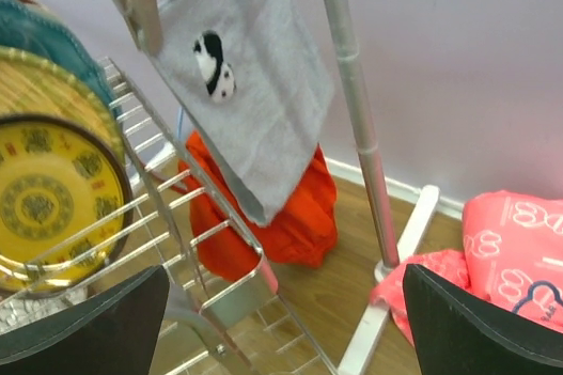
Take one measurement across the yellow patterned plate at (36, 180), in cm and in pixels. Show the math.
Real size ≈ 14.7 cm
Edges: (43, 115), (43, 295)
Size in the image = 295 - 115 = 180 px
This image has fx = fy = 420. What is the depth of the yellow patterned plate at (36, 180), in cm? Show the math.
Distance from the camera = focal length × real size / size in the image = 420 × 14.7 / 180 = 34.3 cm
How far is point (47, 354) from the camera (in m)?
0.080
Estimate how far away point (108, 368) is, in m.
0.104
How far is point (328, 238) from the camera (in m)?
0.616
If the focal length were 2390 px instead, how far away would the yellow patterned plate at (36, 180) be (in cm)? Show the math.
Distance from the camera = focal length × real size / size in the image = 2390 × 14.7 / 180 = 195.2 cm
